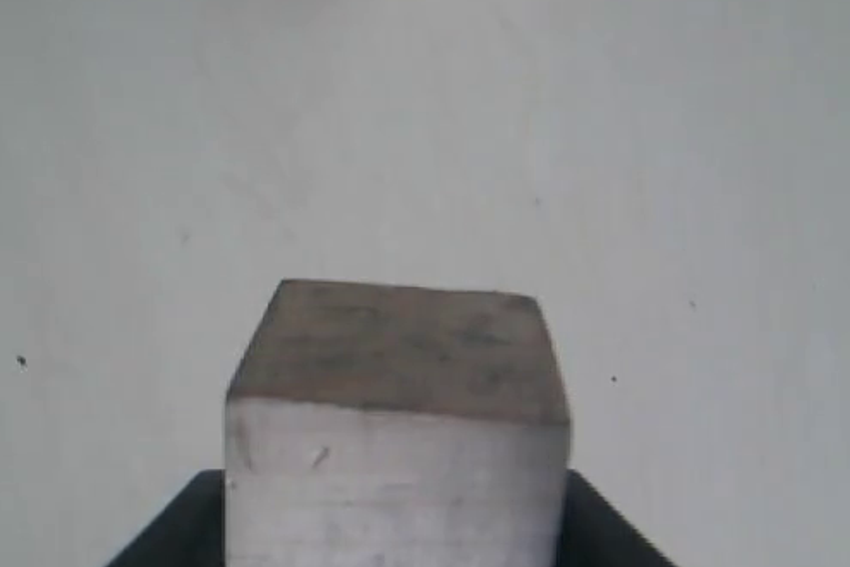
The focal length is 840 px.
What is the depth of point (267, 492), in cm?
9.3
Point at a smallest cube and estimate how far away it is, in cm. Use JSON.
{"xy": [394, 488], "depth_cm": 9.2}
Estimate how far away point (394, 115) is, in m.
0.23
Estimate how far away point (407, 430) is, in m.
0.09
